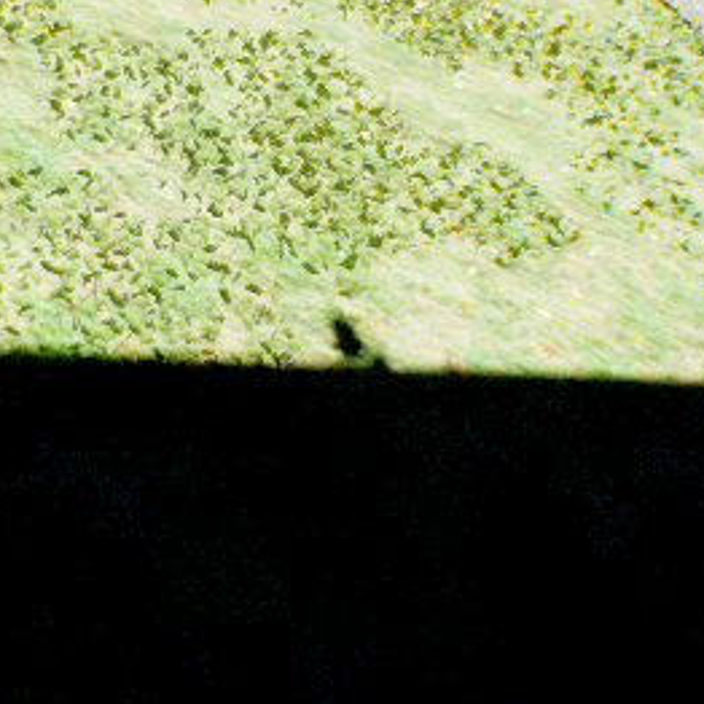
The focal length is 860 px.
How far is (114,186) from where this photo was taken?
17.4ft

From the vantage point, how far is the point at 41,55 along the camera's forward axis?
225 inches

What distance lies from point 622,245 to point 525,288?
66.5 inches

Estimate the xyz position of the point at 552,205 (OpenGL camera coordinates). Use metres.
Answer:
(1.74, 1.35, -7.99)

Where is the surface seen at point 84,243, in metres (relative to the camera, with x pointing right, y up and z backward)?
(-1.58, 0.63, -4.88)

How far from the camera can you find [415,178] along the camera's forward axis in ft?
23.5

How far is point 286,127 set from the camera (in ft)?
21.7

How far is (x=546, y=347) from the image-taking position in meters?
6.51

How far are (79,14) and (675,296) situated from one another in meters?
5.55

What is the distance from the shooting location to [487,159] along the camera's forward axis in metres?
7.99

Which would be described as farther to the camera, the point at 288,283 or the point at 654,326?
the point at 654,326

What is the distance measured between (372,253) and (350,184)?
75 centimetres

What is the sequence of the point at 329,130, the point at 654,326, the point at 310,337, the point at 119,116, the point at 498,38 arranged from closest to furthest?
1. the point at 310,337
2. the point at 119,116
3. the point at 329,130
4. the point at 654,326
5. the point at 498,38

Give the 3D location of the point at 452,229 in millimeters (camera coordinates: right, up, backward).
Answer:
(759, 988, -6905)

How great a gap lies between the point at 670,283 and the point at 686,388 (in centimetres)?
134

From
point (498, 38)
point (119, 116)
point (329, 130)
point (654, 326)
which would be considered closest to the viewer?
point (119, 116)

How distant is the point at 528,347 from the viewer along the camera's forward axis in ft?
21.0

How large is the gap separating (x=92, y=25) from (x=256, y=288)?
2.82m

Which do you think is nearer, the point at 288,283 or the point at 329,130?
the point at 288,283

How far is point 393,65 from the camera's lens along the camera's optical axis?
330 inches

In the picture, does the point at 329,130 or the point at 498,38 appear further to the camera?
the point at 498,38

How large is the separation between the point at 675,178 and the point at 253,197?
564 cm

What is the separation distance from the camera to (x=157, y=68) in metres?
6.28
